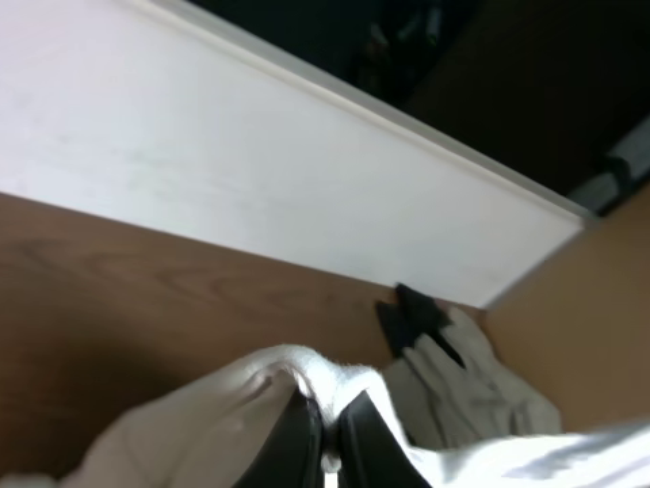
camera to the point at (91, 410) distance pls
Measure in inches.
21.4 inches
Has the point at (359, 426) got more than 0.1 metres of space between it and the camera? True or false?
false
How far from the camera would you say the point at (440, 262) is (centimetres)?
104.3 centimetres
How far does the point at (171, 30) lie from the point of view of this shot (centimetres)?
56.2 centimetres
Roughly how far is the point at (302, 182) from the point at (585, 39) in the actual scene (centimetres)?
64.2 centimetres
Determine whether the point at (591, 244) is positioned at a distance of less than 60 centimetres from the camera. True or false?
false
